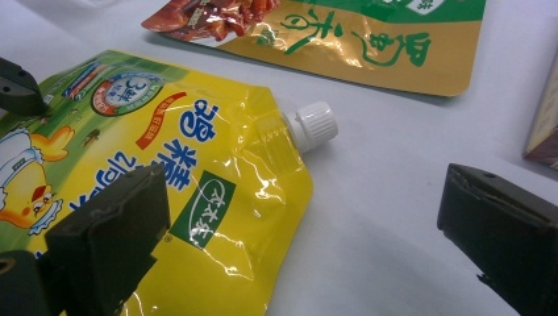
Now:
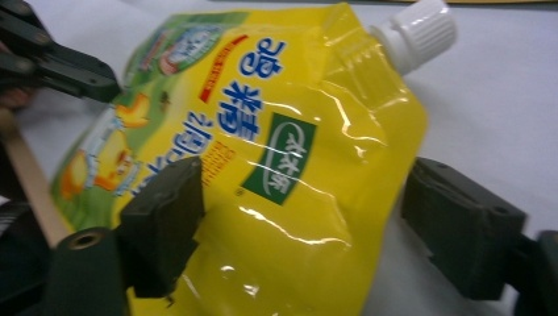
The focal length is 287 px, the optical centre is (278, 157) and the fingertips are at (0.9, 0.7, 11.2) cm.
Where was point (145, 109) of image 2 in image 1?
[67, 141]
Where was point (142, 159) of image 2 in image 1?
[64, 197]
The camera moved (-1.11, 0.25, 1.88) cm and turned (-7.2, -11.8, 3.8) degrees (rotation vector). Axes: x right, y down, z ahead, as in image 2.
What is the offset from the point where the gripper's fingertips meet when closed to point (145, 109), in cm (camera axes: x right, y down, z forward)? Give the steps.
Same point in image 1: (67, 141)
Lens distortion: small
Corrected for the turn = (67, 141) rotated by (7.2, 11.8, -3.8) degrees = (144, 119)
Shift in y = 119 - 109 = 10 px
Pixels from centre = 119 - 157 = -38 px
Depth = (focal length * move down - pixels from centre * move ahead) / shift = (287 * 0.25 - (-38) * 1.88) / 10 = (71.75 - (-71.44)) / 10 = 143.19 / 10 = 14.3 cm
Right of the camera = (x - centre x) * depth / focal length = (145 - 278) * 14.3 / 287 = -6.6 cm
Down from the camera = (y - centre y) * depth / focal length = (109 - 157) * 14.3 / 287 = -2.4 cm
From the fingertips = (right, down, depth) - fingertips = (-6.6, -2.4, 14.3) - (0.9, 0.7, 11.2) = (-7.5, -3.1, 3.1) cm
Would the fingertips close on that exact spot? no
